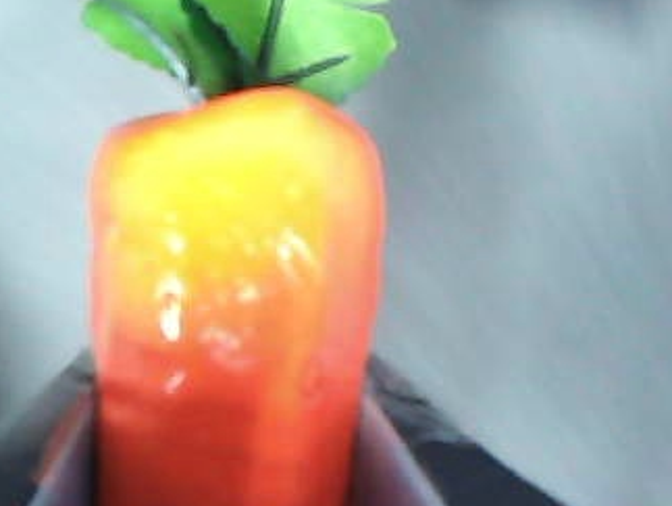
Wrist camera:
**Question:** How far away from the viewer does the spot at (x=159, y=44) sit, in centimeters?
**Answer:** 11.0cm.

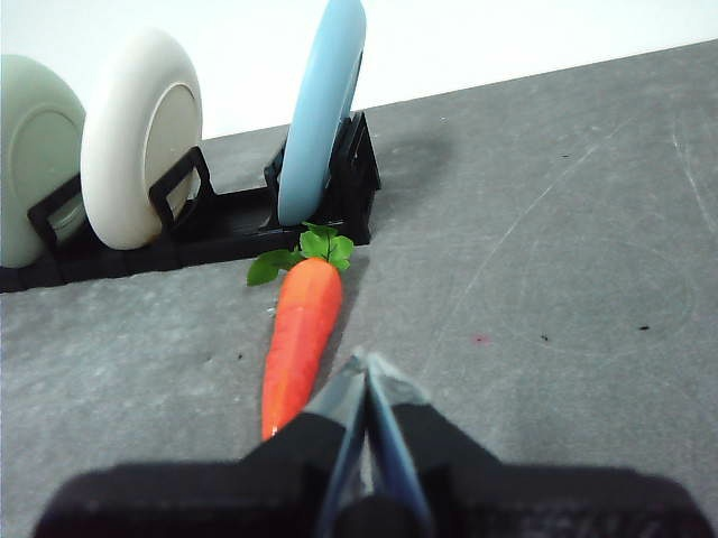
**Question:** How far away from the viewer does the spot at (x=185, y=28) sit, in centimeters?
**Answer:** 71.6cm.

